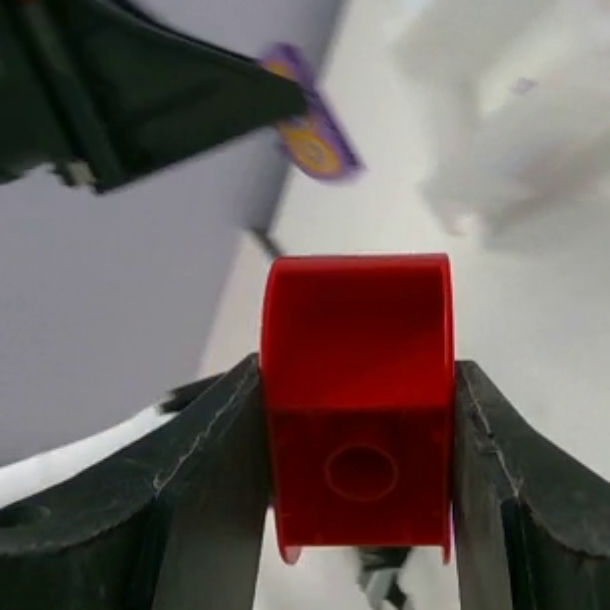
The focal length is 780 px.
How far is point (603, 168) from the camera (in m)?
0.45
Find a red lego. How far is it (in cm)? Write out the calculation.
Position in the image: (359, 329)
Edges: (356, 258), (361, 545)
Apparent size = √((361 - 356)² + (545 - 258)²) = 287 px
Physical size ≈ 5.1 cm
Depth = focal length × physical size / apparent size = 780 × 5.1 / 287 = 13.9 cm
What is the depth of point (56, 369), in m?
0.81
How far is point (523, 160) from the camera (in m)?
0.45
